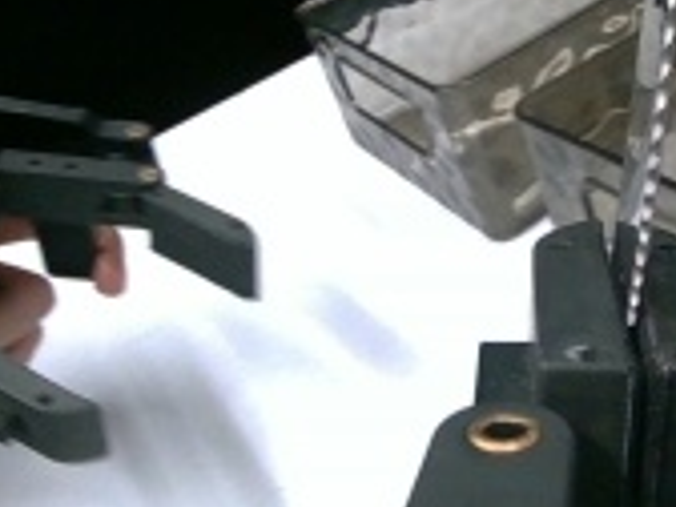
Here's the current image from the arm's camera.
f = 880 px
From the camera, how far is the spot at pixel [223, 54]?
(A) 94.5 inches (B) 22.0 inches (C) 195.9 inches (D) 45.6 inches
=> (D)
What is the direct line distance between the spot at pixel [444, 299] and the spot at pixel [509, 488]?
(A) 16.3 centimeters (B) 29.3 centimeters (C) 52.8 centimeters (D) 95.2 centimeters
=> (B)
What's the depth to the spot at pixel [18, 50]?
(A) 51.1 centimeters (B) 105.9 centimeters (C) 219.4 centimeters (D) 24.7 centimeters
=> (B)
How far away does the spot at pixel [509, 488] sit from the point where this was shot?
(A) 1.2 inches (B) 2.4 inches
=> (B)
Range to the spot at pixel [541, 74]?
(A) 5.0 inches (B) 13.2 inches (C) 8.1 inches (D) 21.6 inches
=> (B)
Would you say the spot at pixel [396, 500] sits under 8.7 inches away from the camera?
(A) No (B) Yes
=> (A)
